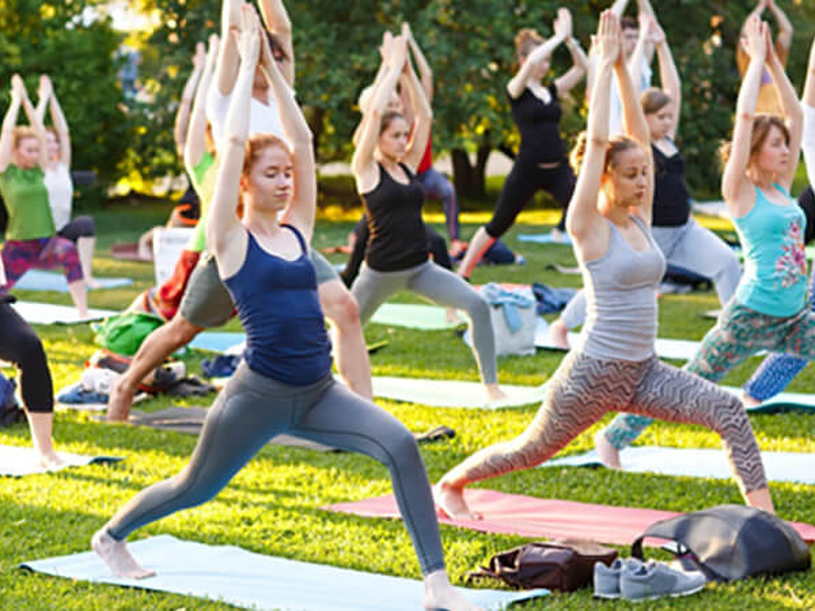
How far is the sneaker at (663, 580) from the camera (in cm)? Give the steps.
Edges: (619, 582), (706, 577)
Actual size across the view ≈ 29.8 cm
Size in the image = √((706 - 619)² + (582 - 577)²) = 87 px
Focal length ≈ 1490 px
Depth = focal length · actual size / size in the image = 1490 · 29.8 / 87 = 510.4 cm
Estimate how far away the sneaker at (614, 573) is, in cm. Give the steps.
Edges: (593, 566), (641, 566)
Actual size across the view ≈ 16.4 cm
Size in the image = 641 - 593 = 48 px
Depth = focal length · actual size / size in the image = 1490 · 16.4 / 48 = 509.1 cm
